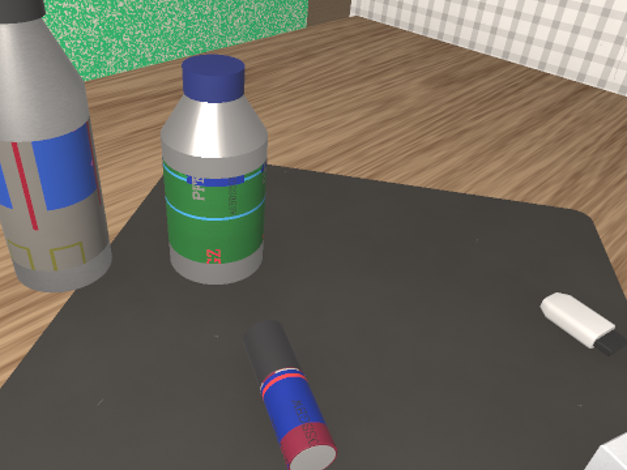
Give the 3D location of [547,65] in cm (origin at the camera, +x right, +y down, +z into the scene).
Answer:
(26.2, -19.0, 66.1)

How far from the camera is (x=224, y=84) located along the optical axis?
0.263 m

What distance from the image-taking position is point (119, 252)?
33.0 centimetres

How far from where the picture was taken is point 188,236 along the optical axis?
29.8 cm

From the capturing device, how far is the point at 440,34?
2.404 feet

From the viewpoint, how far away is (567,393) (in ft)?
0.903

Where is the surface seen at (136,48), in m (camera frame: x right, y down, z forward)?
(-0.218, -0.228, 0.691)

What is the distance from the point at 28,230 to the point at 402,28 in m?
0.618

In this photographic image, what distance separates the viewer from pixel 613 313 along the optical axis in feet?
1.071

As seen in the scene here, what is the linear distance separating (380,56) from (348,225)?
357 mm

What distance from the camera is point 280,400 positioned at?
23.2 cm

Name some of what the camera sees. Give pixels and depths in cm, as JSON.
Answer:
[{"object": "battery", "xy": [289, 400], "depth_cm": 23.0}, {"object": "plug", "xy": [583, 323], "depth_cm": 30.2}, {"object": "bottle", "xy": [214, 174], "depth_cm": 27.4}]

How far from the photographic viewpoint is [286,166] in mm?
436

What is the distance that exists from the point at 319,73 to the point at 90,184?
0.375 metres
